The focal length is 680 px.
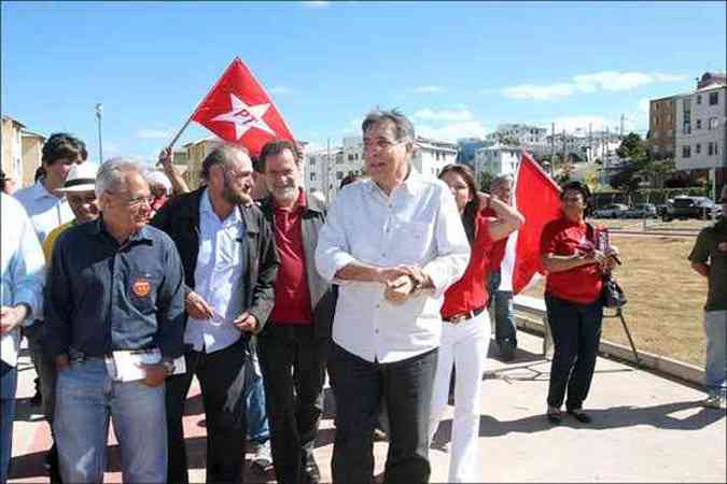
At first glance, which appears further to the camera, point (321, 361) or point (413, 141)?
point (321, 361)

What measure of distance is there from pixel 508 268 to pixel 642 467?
418 centimetres

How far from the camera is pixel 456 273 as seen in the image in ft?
10.0

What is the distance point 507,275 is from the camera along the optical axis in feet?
21.8

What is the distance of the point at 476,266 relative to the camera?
3.81 metres

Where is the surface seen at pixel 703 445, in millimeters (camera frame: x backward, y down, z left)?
(-2480, 746, -1244)

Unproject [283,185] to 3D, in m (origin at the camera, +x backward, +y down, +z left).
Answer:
(-3.70, -0.31, 0.43)

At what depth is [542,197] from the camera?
17.4ft

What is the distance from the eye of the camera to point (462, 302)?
3648 millimetres

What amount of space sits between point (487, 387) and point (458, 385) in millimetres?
2261

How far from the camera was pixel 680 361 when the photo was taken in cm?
560

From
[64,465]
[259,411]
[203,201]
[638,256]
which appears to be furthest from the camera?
[638,256]

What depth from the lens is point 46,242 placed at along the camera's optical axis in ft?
12.9

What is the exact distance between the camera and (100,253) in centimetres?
279

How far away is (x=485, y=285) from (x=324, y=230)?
121 centimetres

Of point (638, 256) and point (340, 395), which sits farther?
point (638, 256)

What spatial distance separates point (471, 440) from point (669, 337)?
4.97m

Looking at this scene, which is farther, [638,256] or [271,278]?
[638,256]

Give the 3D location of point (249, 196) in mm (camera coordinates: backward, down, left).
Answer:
(-3502, -236, 589)

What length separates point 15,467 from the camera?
13.8ft

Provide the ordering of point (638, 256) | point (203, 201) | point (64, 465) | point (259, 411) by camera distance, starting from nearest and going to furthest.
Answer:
1. point (64, 465)
2. point (203, 201)
3. point (259, 411)
4. point (638, 256)

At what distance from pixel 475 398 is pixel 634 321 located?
6.15 m

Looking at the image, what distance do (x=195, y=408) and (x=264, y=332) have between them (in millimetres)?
2096
